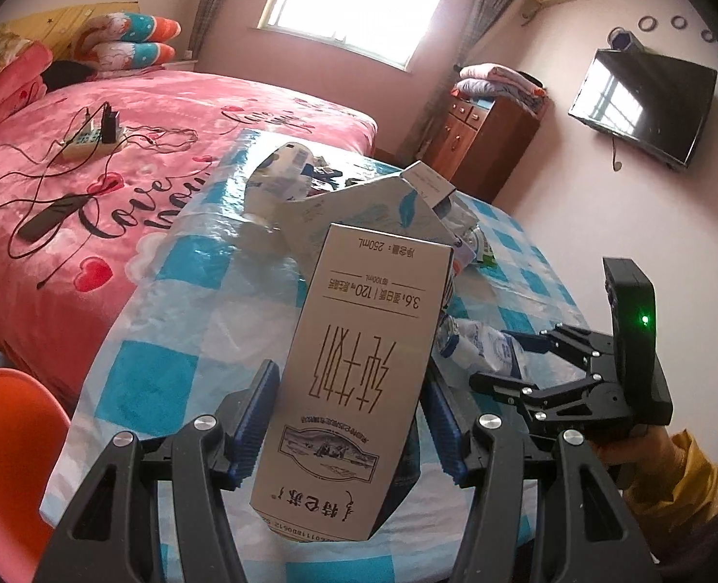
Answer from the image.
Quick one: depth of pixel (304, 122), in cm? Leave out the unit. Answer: 88.6
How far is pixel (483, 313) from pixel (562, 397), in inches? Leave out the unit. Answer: 5.9
